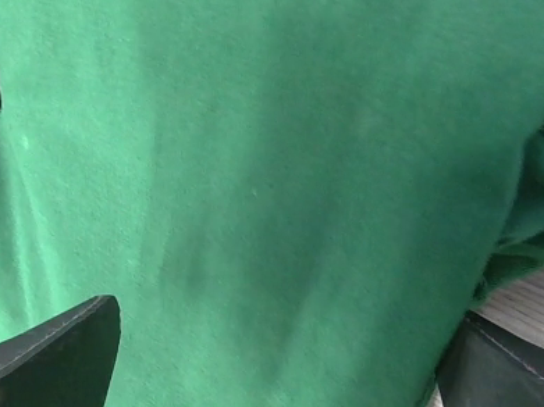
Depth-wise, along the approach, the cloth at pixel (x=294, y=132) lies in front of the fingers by 3.3 centimetres.
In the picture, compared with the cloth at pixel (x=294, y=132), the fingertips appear lower.
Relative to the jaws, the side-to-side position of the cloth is 0.6 centimetres to the right.
